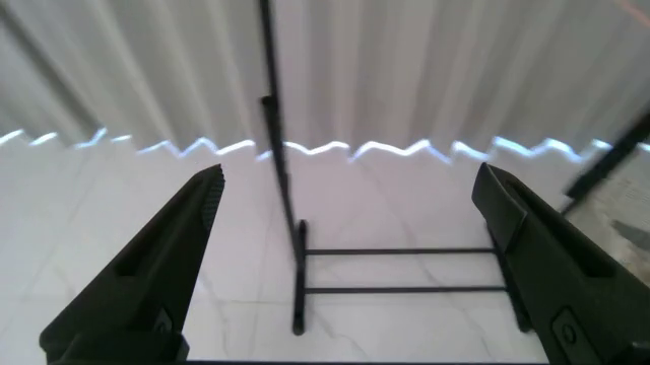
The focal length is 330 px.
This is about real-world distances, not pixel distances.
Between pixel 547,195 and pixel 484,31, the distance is 71 cm.
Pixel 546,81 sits 119 cm from the camera.
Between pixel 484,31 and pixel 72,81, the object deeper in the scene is pixel 72,81.
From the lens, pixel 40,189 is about 131 cm away.
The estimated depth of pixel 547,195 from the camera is 131 cm.
